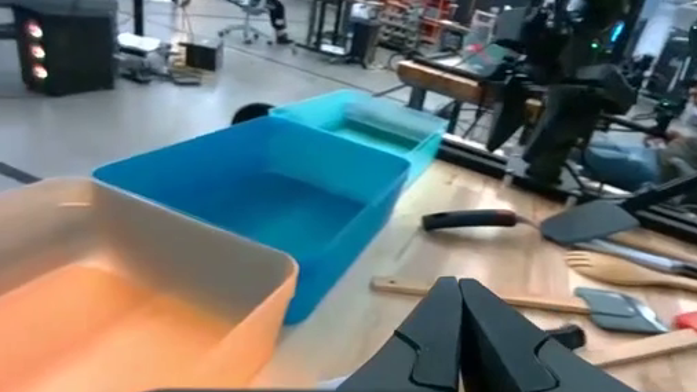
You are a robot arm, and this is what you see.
the orange bin at <130, 300> less than 51 centimetres from the end effector fingertips
Reply YES or NO.

YES

